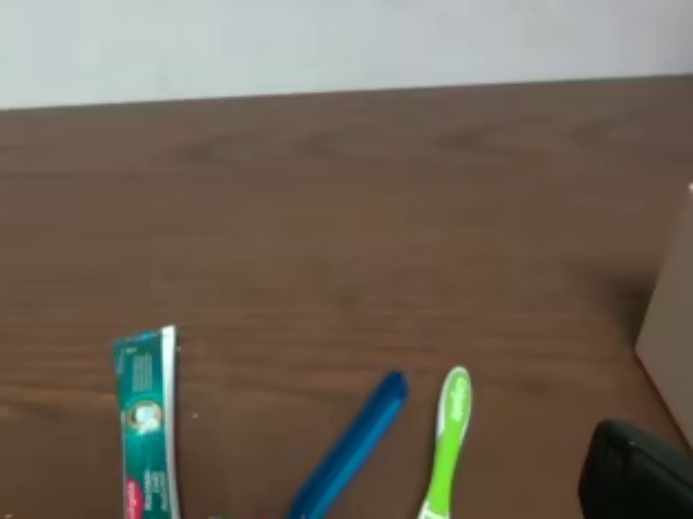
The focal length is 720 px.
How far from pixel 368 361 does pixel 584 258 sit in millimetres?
153

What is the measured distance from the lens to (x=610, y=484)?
3.81 inches

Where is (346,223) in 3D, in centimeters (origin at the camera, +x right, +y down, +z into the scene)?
(-0.2, -2.3, 45.0)

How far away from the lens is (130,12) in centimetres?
54.0

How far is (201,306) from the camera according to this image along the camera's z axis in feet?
1.240

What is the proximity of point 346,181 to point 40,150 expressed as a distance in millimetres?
235

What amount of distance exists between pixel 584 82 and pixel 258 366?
431mm

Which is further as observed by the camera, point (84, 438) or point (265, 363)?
point (265, 363)

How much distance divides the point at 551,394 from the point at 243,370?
0.139 m

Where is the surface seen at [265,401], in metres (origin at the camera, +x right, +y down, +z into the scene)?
(-0.038, 0.064, 0.328)

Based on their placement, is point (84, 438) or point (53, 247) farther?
point (53, 247)

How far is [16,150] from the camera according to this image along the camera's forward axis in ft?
1.684

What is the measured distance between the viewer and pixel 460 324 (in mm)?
378

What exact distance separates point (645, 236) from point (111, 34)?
16.20 inches

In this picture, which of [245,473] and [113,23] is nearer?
[245,473]

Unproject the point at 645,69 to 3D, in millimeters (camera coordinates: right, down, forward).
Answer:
(250, -163, 646)

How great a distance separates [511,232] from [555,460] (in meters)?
0.168

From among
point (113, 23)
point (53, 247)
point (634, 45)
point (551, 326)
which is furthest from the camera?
point (634, 45)

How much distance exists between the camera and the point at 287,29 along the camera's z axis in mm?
571

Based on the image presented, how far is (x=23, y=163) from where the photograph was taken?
1.633ft

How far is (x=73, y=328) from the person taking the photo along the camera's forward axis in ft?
1.173

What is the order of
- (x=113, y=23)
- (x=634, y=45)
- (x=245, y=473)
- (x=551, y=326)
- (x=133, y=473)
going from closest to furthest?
1. (x=133, y=473)
2. (x=245, y=473)
3. (x=551, y=326)
4. (x=113, y=23)
5. (x=634, y=45)

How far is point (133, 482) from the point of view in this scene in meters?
0.263
